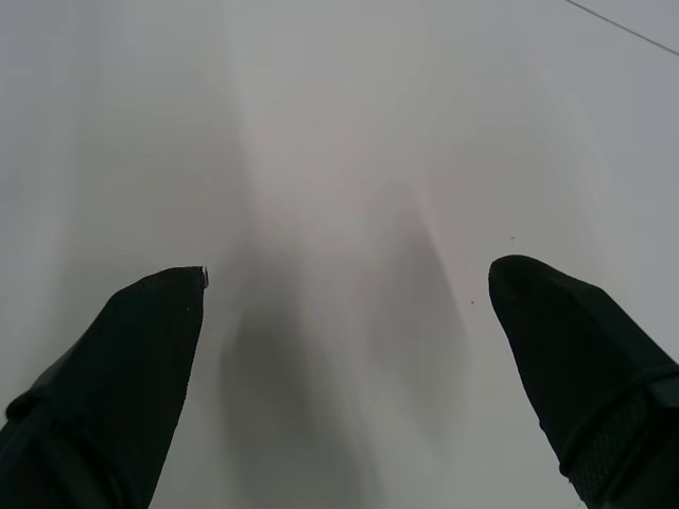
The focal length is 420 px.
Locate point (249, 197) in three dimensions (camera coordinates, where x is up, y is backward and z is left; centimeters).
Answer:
(1.8, -13.3, 2.6)

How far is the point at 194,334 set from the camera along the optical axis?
90 millimetres

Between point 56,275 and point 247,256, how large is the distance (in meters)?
0.050

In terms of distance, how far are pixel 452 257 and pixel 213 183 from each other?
8.0 centimetres

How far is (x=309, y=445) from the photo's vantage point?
10.4 cm

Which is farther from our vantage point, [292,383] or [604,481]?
[292,383]

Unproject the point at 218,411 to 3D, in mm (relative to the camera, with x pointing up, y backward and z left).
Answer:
(-39, -101, 28)

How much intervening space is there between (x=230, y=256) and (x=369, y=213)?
1.87 inches

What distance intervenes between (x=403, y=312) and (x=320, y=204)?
0.143ft

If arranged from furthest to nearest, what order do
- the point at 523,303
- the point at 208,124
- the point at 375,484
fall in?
the point at 208,124
the point at 375,484
the point at 523,303

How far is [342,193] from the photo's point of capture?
14.1 centimetres

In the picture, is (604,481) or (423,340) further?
(423,340)

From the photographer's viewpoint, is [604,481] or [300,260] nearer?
[604,481]

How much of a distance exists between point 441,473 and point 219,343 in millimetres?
67

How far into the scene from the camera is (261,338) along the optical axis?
0.113 meters

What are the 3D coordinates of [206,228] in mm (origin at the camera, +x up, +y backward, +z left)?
(8, -125, 38)

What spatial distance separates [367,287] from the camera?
0.415 ft

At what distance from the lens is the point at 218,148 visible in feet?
0.455

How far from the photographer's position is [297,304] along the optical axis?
4.73 inches

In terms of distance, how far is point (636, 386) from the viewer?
2.29 inches

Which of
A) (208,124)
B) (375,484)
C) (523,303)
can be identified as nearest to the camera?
(523,303)

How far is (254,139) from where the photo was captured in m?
0.143

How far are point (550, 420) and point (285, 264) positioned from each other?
7.8 centimetres
